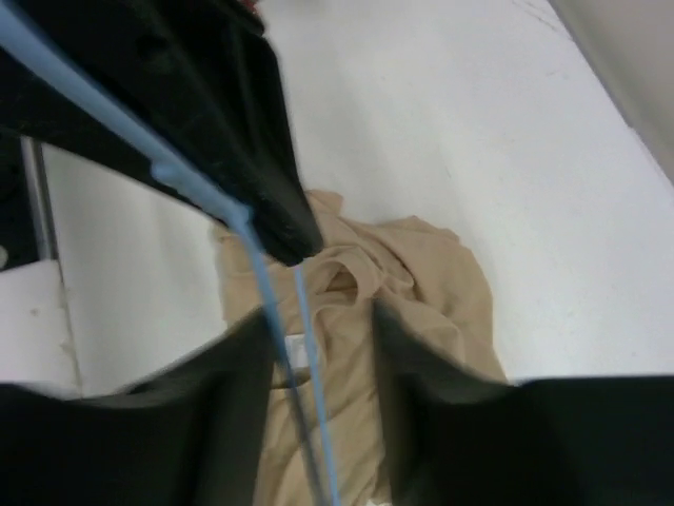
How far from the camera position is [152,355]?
38.8cm

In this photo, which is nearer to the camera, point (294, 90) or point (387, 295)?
point (387, 295)

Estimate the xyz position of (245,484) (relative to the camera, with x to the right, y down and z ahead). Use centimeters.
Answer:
(-1.9, 4.7, 8.4)

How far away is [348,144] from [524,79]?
0.268m

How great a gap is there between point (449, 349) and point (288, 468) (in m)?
0.171

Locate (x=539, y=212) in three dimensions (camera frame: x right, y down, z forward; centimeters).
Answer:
(23.6, -5.1, 48.6)

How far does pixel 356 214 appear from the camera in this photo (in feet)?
1.503

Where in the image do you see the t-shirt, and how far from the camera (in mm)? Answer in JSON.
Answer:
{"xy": [448, 279], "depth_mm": 412}

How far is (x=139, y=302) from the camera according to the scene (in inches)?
15.87

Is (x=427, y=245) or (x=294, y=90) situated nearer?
(x=427, y=245)

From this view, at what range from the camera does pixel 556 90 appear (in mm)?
551

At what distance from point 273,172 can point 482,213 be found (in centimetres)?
38.5

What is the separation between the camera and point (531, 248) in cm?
47.0

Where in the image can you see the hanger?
[263,279]

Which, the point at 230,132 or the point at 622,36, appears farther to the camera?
the point at 622,36

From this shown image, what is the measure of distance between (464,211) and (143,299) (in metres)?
0.354

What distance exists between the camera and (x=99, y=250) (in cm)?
41.5

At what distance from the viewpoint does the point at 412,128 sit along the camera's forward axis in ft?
1.653

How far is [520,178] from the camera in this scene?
19.63 inches
